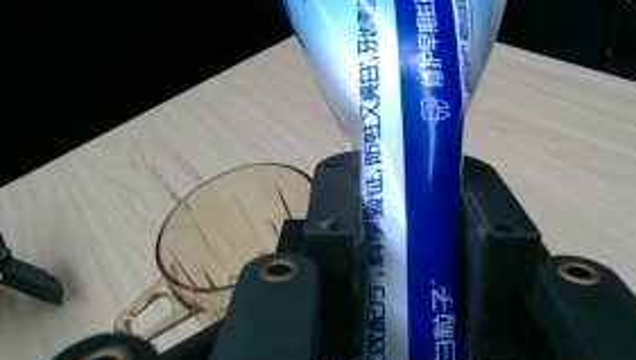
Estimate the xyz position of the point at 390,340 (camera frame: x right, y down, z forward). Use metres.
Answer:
(0.012, 0.026, 0.081)

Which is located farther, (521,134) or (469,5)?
(521,134)

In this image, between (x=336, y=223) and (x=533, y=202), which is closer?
(x=336, y=223)

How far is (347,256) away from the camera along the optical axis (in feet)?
0.24

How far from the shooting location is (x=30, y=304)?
14.71 inches

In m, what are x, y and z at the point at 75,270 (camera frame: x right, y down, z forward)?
(-0.182, 0.068, 0.388)

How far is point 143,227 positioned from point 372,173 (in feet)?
1.16

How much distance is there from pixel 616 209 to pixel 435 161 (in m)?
0.27

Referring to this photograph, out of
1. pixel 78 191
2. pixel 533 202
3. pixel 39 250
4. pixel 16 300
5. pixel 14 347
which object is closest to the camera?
pixel 533 202

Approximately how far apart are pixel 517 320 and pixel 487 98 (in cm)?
37.0

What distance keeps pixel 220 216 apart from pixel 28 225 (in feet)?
0.92

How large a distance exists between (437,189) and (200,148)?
0.41 metres

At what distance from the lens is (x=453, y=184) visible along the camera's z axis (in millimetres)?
82

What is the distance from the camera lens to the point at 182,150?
1.559 ft

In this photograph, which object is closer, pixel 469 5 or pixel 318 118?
pixel 469 5

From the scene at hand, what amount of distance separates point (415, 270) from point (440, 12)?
0.04 meters

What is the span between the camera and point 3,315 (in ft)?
1.22

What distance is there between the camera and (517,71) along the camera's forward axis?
0.43 meters

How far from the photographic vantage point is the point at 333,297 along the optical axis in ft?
0.24

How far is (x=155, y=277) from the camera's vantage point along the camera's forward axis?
35.9 centimetres

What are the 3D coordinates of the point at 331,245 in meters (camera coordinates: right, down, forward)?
(0.002, 0.009, 0.072)

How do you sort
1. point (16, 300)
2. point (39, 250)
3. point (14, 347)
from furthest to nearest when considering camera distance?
point (39, 250)
point (16, 300)
point (14, 347)

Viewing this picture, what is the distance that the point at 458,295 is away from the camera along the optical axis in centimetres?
8.1
